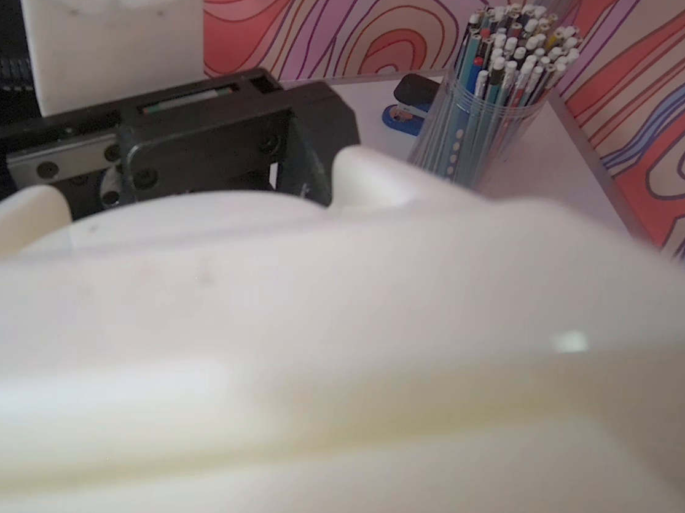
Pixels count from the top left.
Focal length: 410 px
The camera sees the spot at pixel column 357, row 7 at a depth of 57 cm.
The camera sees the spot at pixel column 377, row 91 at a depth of 60 cm.
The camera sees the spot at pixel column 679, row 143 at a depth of 52 cm.
